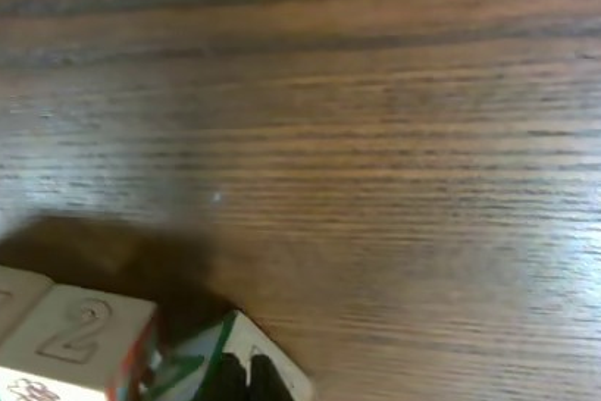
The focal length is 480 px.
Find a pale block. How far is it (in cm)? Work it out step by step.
Pixel: (71, 362)
Edge pixels: (2, 346), (140, 385)
Apparent size = √((140 − 2)² + (385 − 346)²) = 143 px
Real size ≈ 3.4 cm
Distance = focal length × real size / apparent size = 480 × 3.4 / 143 = 11.4 cm
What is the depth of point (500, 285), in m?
0.097
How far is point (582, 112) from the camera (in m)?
0.077
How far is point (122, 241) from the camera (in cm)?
11.9
